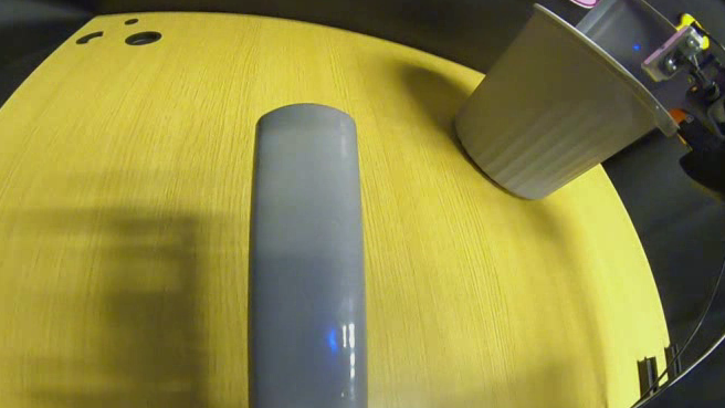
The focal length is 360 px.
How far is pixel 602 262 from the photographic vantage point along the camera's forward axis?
1.656 feet

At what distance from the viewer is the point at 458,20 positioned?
0.593 m

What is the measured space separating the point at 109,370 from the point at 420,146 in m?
0.432

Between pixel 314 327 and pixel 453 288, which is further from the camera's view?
pixel 453 288

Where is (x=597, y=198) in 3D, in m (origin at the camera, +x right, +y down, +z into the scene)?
(0.496, -0.043, 0.632)

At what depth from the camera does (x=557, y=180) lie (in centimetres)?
43.0

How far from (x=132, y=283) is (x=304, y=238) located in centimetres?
19.7

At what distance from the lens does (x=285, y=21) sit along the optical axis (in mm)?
566

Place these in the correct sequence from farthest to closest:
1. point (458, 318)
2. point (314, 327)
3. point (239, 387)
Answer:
point (458, 318)
point (239, 387)
point (314, 327)

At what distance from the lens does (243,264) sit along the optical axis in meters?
0.268

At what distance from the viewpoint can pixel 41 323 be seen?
17.0 centimetres

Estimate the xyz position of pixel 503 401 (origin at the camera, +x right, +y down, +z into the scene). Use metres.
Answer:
(0.152, 0.213, 0.283)

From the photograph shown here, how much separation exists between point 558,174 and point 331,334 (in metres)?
0.426

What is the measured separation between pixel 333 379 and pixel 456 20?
72.1 centimetres

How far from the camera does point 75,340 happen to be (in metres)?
0.177

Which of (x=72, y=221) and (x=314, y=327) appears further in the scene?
(x=72, y=221)

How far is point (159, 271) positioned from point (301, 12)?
22.64 inches

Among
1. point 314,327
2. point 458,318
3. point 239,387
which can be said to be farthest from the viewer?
point 458,318

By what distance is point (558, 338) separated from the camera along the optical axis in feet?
1.189

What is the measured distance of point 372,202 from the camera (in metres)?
0.362

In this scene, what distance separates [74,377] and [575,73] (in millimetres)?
560

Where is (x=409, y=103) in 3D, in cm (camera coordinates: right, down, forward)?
(7.3, -17.3, 51.1)

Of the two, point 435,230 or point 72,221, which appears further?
point 435,230
